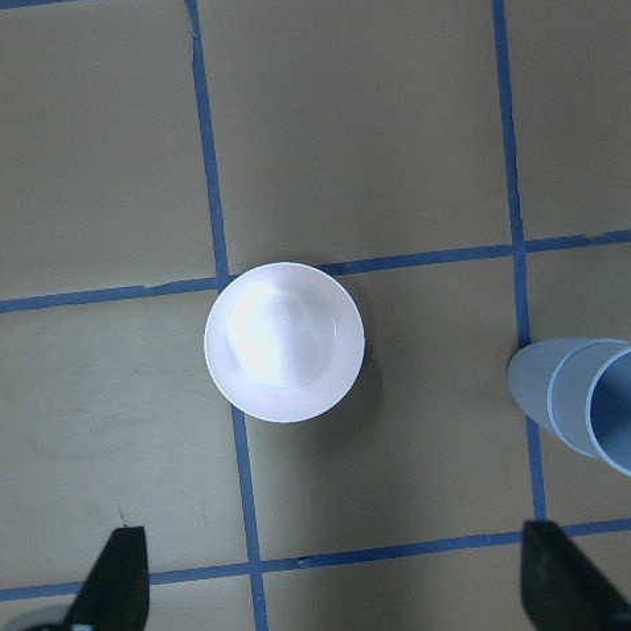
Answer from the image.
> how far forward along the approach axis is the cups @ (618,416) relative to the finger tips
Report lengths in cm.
27.6 cm
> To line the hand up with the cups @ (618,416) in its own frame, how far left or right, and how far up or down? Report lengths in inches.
8.9 in to the right and 1.7 in down
